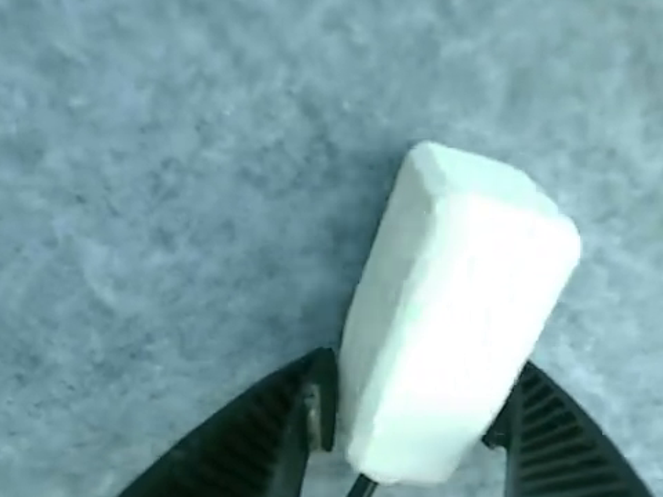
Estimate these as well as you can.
Tell me the distance from the camera to the point at <252, 247>. -> That's 11.4 cm.
What's the camera depth reading for the point at <344, 43>? -> It's about 10.3 cm away.
Could you estimate how far the point at <526, 148> is from the camera? -> The point at <526, 148> sits about 10.8 cm away.
Estimate the camera's range to the point at <189, 412>. -> Estimated at 12.3 cm.
Between the point at <94, 176> and the point at <526, 148>, how far is it? -> I get 7.5 cm.
what depth is the point at <459, 123> at -> Roughly 10.7 cm.
At what distance from the camera does the point at <387, 185> appear? -> The depth is 11.0 cm.
